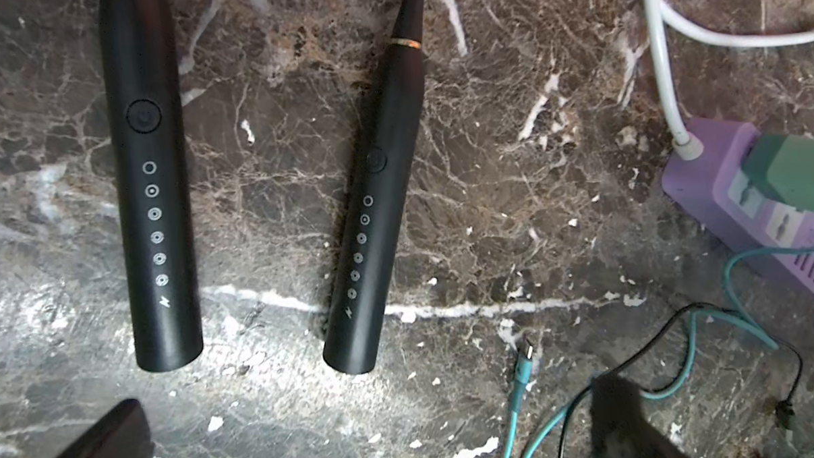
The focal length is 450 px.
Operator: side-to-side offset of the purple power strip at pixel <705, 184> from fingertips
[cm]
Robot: Right by 19.7 centimetres
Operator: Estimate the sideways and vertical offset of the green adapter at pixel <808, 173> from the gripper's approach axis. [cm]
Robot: Right by 23.1 centimetres, down by 2.2 centimetres
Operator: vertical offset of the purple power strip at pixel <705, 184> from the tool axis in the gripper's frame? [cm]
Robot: Down by 4.0 centimetres
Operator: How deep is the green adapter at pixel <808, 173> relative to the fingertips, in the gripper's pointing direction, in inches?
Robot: ~5.8 inches
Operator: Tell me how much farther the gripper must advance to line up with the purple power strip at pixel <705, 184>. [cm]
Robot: ~16.8 centimetres
